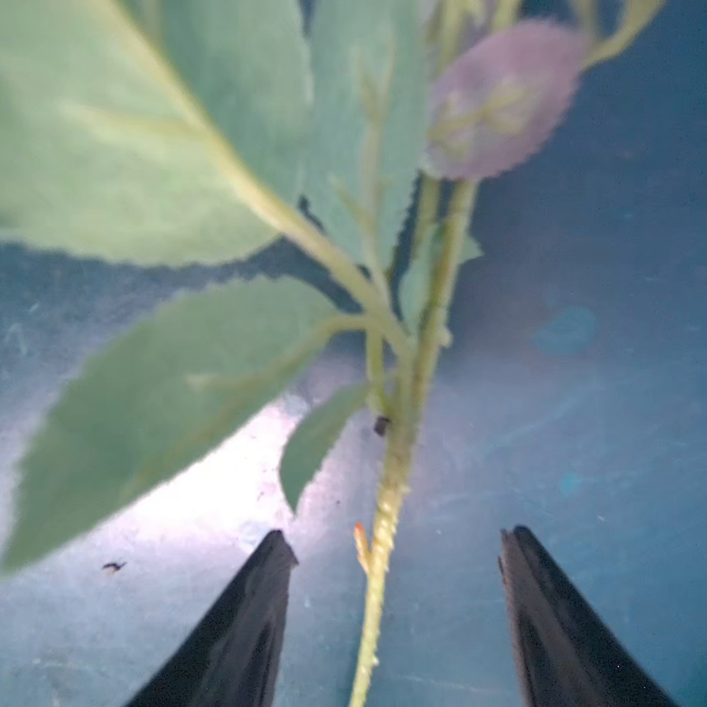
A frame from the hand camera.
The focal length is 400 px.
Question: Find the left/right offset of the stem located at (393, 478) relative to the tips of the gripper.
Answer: 0.1 cm right

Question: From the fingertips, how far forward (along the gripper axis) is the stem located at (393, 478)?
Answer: about 3.4 cm

